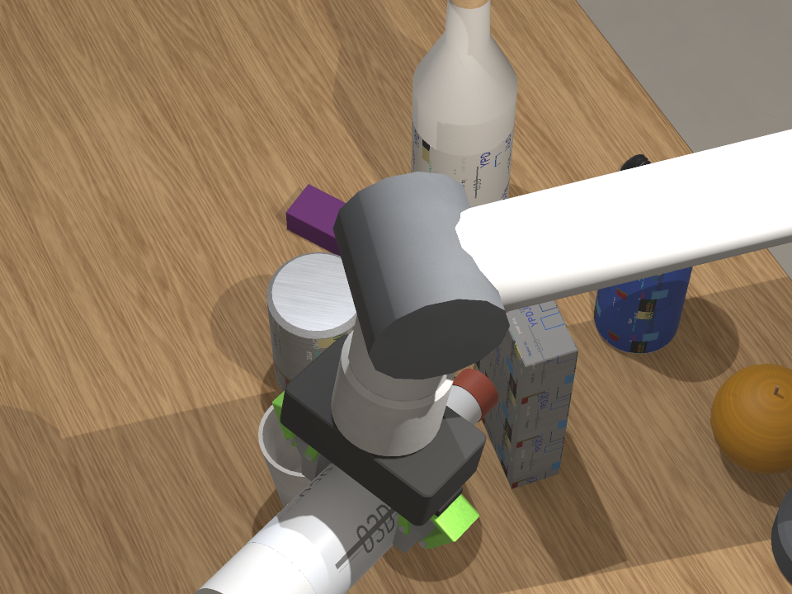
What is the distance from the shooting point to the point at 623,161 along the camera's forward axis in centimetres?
155.2

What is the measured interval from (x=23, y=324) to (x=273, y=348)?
0.699 ft

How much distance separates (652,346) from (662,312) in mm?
48

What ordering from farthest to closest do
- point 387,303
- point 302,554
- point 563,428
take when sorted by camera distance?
point 563,428, point 302,554, point 387,303

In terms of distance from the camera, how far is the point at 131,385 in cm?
143.9

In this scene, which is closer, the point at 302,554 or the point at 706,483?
the point at 302,554

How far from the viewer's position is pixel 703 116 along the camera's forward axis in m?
2.72

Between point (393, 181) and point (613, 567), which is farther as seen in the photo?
point (613, 567)

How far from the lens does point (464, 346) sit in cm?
93.9

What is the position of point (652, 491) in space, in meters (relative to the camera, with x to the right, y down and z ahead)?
(0.190, 0.143, 1.390)

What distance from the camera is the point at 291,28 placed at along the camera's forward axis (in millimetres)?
1629

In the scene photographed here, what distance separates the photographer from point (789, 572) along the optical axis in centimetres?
133.9

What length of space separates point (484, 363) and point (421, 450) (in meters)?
0.33

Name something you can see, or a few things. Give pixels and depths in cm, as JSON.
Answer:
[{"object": "box", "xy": [530, 393], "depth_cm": 127.3}]

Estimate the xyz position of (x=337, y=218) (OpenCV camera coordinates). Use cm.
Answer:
(-2.9, -4.0, 95.3)

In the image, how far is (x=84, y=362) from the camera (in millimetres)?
1449

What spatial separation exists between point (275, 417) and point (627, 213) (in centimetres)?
47.5

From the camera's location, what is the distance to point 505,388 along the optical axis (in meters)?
1.31
